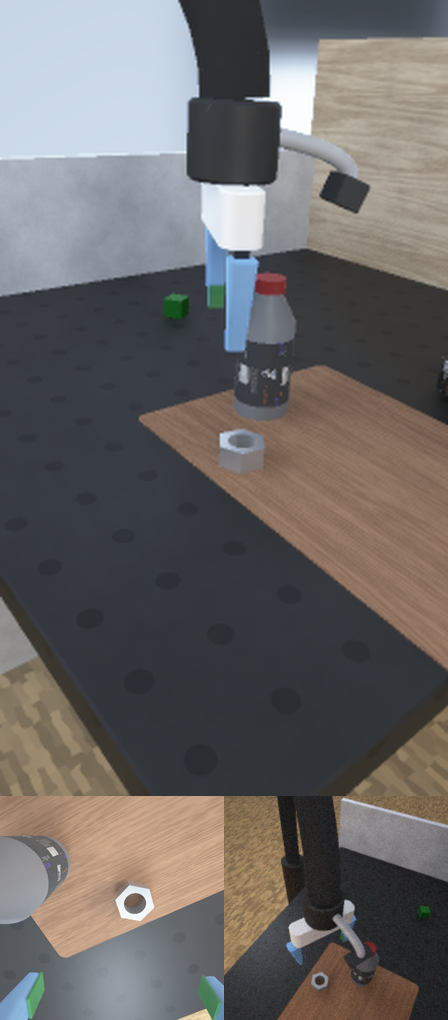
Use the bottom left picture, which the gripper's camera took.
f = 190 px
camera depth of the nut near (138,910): 0.22 m
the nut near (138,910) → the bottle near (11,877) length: 0.14 m
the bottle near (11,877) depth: 0.10 m
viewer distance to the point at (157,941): 0.25 m
